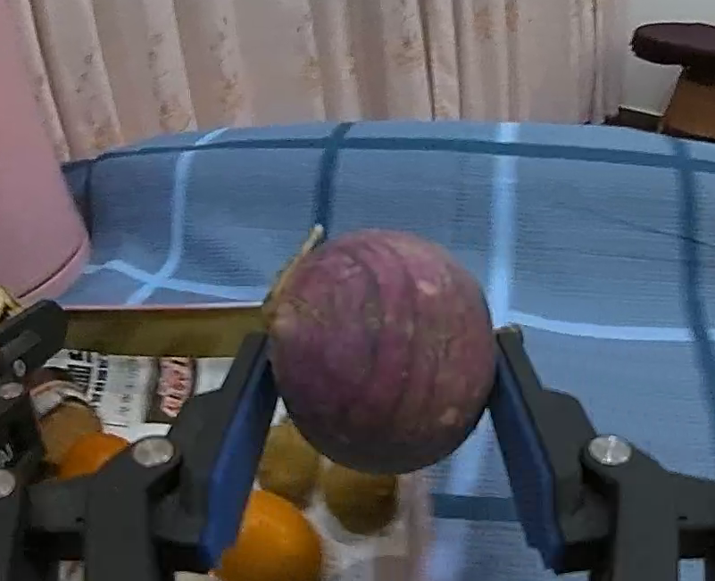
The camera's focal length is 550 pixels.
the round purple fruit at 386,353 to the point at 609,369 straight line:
6.7 inches
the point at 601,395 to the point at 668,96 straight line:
96.7 inches
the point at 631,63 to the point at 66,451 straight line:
102.8 inches
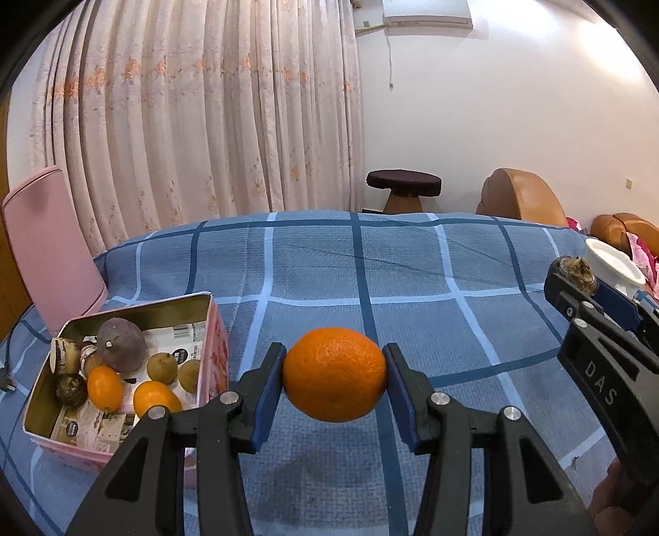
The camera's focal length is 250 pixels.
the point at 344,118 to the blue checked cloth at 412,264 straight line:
81.7 inches
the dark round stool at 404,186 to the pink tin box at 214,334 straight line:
75.3 inches
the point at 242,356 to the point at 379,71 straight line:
104.5 inches
